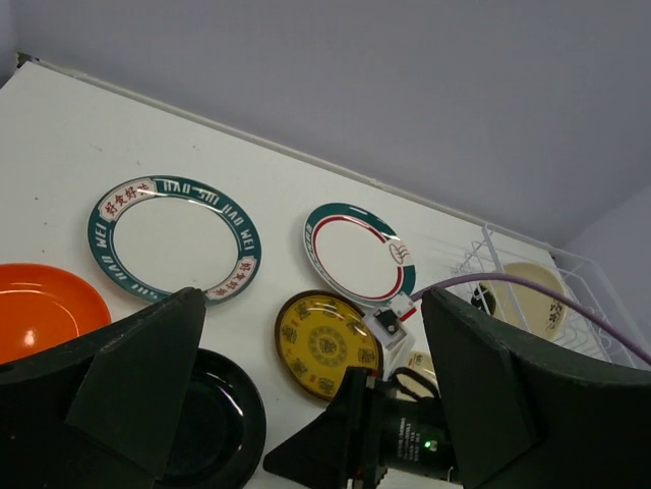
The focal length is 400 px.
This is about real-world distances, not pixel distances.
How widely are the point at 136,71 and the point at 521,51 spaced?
622 mm

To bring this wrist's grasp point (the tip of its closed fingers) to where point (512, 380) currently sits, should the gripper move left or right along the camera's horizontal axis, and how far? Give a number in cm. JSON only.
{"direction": "right", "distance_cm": 4.3}

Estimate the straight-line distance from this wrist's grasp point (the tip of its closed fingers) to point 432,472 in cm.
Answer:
24.0

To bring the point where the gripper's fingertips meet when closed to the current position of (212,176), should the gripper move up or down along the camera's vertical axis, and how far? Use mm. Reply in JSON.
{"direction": "up", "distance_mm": 127}

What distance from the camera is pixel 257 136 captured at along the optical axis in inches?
28.88

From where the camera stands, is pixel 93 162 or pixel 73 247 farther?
pixel 93 162

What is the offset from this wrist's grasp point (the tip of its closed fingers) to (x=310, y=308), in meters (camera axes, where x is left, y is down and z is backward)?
(0.017, 0.059, -0.375)

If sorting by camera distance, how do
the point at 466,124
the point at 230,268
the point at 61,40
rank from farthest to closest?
1. the point at 466,124
2. the point at 61,40
3. the point at 230,268

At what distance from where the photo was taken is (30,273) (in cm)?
38.0

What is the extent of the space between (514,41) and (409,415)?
1.978ft

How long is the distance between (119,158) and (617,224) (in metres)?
1.02

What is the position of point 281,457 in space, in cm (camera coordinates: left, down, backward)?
(4.0, 17.7, -33.8)

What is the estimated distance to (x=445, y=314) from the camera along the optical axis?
125mm

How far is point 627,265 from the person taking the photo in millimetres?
866

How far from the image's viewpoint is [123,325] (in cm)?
10.6

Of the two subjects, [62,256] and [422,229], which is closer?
[62,256]

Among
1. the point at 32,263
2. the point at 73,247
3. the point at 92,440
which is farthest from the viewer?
the point at 73,247

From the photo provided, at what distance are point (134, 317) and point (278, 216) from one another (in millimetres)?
500

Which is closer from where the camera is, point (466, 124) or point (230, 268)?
point (230, 268)

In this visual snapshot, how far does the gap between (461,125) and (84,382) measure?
77.1 cm

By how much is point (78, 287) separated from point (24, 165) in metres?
0.19

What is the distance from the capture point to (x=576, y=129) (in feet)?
2.49

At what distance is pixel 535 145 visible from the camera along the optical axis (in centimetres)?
78.1

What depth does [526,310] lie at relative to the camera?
0.61 meters

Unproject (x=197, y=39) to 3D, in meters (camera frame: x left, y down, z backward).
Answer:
(0.199, -0.322, -0.602)

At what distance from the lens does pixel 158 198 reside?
520mm

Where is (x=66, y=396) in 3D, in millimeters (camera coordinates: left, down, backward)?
(49, 27, -74)
